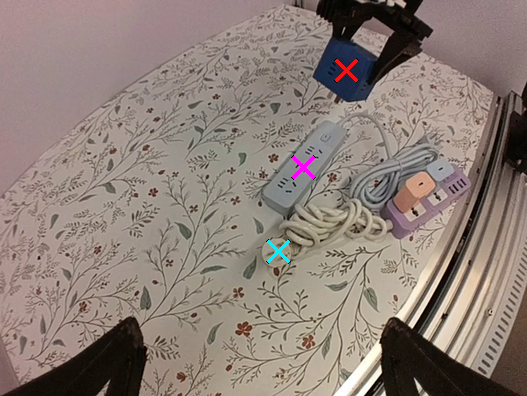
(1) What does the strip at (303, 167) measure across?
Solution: 0.050 meters
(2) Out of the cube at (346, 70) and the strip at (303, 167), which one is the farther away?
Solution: the strip
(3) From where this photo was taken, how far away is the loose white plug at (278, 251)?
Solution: 0.307 meters
